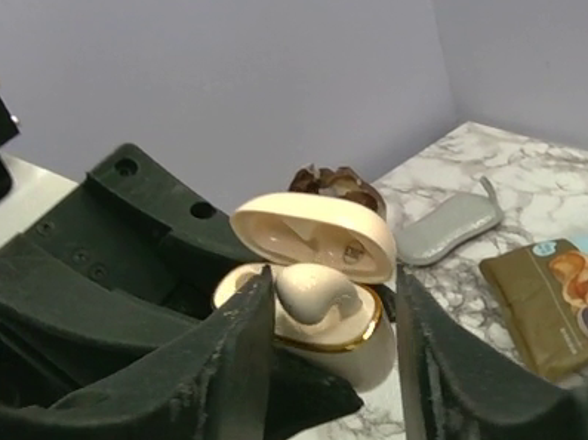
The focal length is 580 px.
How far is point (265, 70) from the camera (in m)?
0.82
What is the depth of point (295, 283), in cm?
14.6
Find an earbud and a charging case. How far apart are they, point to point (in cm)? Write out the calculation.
Earbud: pixel (310, 288), depth ≈ 14.4 cm
Charging case: pixel (289, 228), depth ≈ 16.4 cm
Gap across the image ≈ 1.6 cm
Depth gap = 16.4 − 14.4 = 2.0 cm
Straight-line distance = √(gap across the image² + depth gap²) = √(1.6² + 2.0²) = 2.6 cm
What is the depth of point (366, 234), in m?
0.15
